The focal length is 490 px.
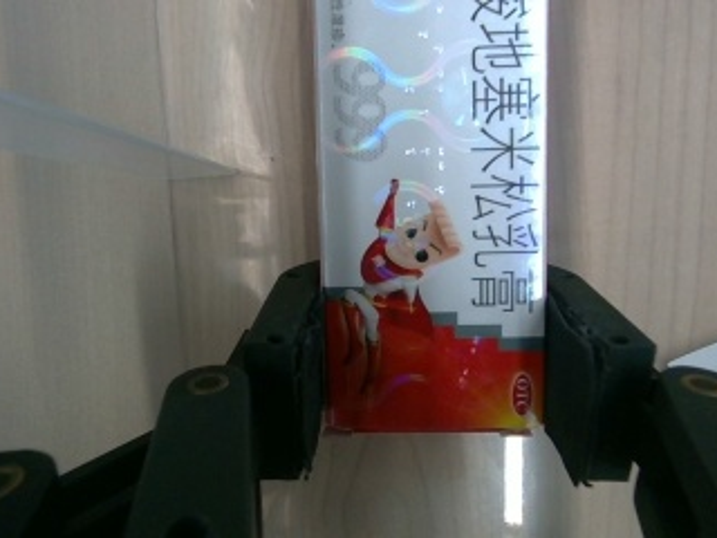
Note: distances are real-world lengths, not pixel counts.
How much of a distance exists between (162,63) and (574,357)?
0.106 m

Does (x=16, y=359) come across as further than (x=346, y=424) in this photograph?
Yes

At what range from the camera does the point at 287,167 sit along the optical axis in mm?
114

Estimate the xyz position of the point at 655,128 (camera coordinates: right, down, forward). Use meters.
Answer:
(0.067, -0.032, 0.106)

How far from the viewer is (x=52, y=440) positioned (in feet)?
0.411

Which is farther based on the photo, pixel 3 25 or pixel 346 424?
pixel 3 25

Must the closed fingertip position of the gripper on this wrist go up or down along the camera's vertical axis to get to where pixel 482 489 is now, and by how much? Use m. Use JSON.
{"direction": "down", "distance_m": 0.048}

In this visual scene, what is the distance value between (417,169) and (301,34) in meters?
0.053

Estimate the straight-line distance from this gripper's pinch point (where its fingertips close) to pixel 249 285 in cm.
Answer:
4.1

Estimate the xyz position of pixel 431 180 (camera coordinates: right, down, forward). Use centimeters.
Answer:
(1.2, -1.4, 7.9)

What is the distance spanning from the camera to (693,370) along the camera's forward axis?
2.69 inches

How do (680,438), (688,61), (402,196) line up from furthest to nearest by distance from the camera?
(688,61) → (402,196) → (680,438)

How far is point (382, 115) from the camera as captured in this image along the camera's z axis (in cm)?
7.9

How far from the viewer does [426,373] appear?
82 millimetres

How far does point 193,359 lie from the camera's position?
121 mm

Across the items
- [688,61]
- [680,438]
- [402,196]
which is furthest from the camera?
[688,61]

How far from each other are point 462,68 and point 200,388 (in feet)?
0.206

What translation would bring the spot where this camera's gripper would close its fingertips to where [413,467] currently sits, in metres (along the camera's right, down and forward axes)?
(-0.001, 0.043, 0.008)

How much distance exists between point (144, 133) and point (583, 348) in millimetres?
103

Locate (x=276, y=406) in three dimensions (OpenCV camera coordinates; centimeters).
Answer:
(-1.2, 2.1, 7.4)

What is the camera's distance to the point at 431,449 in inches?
4.68

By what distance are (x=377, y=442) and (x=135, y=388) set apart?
0.200 feet

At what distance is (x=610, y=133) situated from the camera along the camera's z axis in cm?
10.7

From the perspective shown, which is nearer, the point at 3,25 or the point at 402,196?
the point at 402,196

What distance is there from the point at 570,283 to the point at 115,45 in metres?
0.111

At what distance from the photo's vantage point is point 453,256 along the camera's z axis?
8.0cm

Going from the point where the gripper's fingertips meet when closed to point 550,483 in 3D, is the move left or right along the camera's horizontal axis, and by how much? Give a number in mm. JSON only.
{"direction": "right", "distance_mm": 33}
